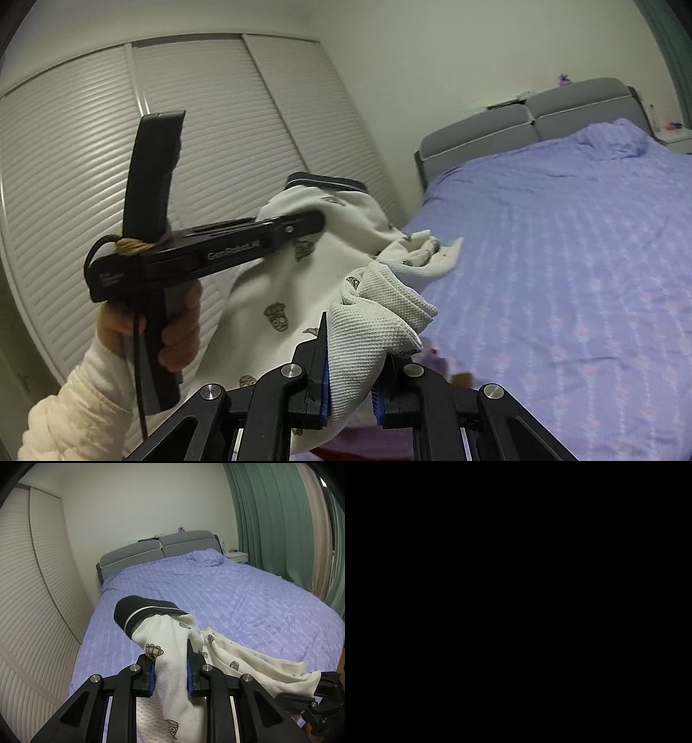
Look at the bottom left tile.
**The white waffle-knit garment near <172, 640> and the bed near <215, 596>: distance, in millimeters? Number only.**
776

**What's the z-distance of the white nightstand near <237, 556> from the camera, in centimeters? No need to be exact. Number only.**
200

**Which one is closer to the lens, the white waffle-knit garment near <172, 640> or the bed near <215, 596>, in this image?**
white waffle-knit garment

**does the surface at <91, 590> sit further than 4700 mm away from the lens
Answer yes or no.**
No.

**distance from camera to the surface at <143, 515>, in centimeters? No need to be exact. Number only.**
161

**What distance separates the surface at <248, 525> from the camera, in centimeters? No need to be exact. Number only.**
162

